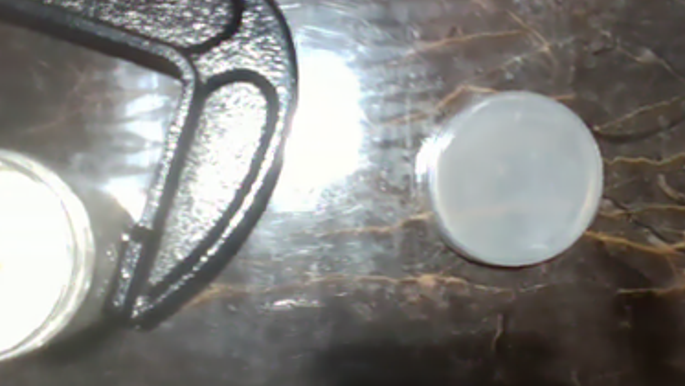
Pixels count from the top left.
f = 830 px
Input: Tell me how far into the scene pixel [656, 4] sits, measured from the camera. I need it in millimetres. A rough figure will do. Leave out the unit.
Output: 326
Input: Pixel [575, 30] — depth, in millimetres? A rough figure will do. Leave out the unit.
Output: 325
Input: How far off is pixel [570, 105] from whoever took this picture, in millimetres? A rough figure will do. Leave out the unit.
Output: 323
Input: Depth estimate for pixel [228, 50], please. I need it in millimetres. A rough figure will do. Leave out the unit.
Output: 305
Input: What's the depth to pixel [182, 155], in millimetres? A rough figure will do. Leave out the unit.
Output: 301
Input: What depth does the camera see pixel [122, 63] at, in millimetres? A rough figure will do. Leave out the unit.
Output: 317
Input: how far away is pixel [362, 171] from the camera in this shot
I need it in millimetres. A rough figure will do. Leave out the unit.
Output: 319
